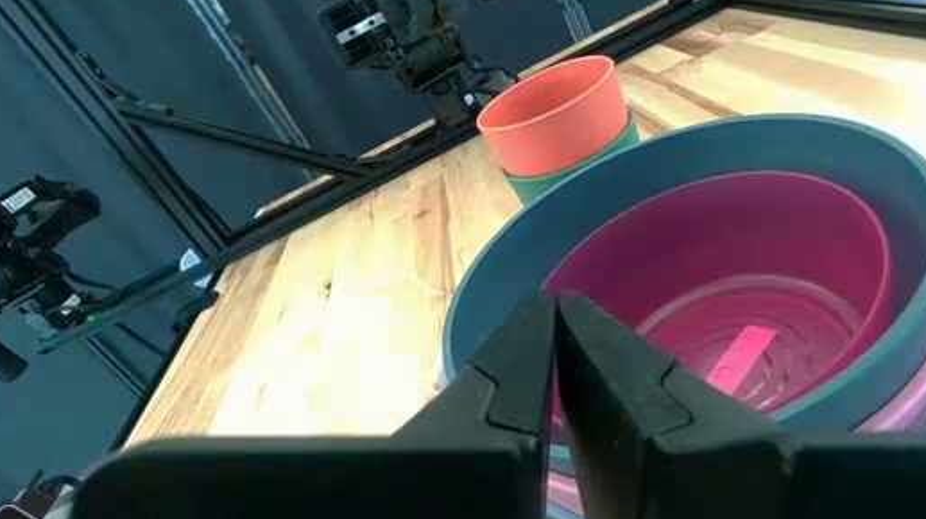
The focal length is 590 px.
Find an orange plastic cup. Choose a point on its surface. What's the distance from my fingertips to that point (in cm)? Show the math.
Where the fingertips would meet: pixel (559, 319), depth ≈ 10.9 cm
Orange plastic cup: pixel (552, 120), depth ≈ 28.0 cm
Forward = object depth - fingertip depth = 28.0 - 10.9 = 17.1 cm
Right of the fingertips ≈ 1.3 cm
Down from the fingertips ≈ -6.6 cm
Straight-line distance = sqrt(forward^2 + right^2 + down^2) = sqrt(17.1^2 + 1.3^2 + (-6.6)^2) = 18.4 cm
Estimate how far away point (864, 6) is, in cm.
51.7
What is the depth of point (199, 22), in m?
1.295
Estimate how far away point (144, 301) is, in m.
0.766
